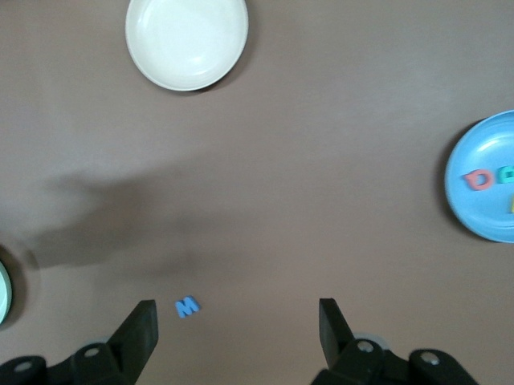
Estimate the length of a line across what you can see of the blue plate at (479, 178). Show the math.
Actual size ~ 16.8 cm
Opposite edges: (479, 123), (479, 234)
Size in pixels = 234 - 123 = 111 px
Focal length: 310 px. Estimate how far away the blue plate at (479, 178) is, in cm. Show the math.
Distance from the camera = focal length * actual size / size in pixels = 310 * 16.8 / 111 = 46.9 cm
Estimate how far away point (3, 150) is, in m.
0.580
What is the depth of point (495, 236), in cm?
47.0
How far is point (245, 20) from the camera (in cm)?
47.9
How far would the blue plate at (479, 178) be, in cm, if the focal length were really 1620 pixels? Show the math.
Distance from the camera = focal length * actual size / size in pixels = 1620 * 16.8 / 111 = 245.2 cm
